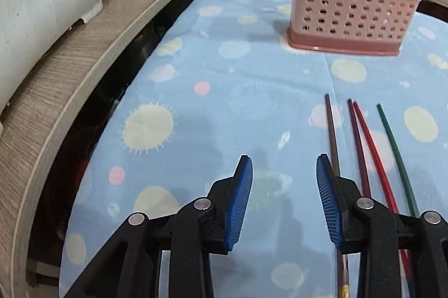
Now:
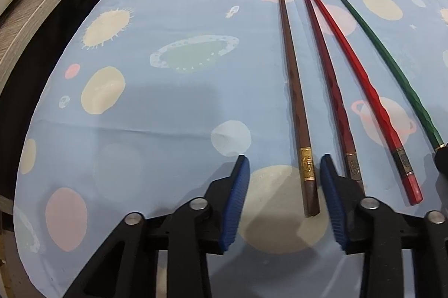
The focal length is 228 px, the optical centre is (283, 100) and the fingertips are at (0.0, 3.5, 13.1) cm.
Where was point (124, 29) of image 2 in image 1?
[169, 139]
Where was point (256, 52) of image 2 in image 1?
[308, 195]
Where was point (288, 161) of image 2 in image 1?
[328, 291]
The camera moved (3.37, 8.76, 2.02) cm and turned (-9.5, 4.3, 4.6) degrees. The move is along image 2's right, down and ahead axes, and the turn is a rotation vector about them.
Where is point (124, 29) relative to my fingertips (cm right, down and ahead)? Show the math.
In image 1: (169, 139)
Lens distortion: too large to triangulate
Estimated depth ~ 18.3 cm
Right of the camera ~ -16.3 cm
Down from the camera ~ -7.3 cm
From the fingertips = (right, down, depth) - fingertips = (-16.3, -7.3, 18.3) - (0.0, 3.5, 13.1) = (-16.3, -10.8, 5.2) cm
Between the fingers? no
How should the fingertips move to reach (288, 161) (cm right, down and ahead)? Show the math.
In image 1: (328, 291)
Lens distortion: too large to triangulate
Estimated depth ~ 13.2 cm
Right of the camera = (x - centre x) * depth / focal length = (288 - 283) * 13.2 / 228 = 0.3 cm
Down from the camera = (y - centre y) * depth / focal length = (161 - 100) * 13.2 / 228 = 3.5 cm
From the fingertips = (right, down, depth) - fingertips = (0.3, 3.5, 13.2) - (0.0, 3.5, 13.1) = (0.3, 0.0, 0.1) cm
Between the fingers? yes
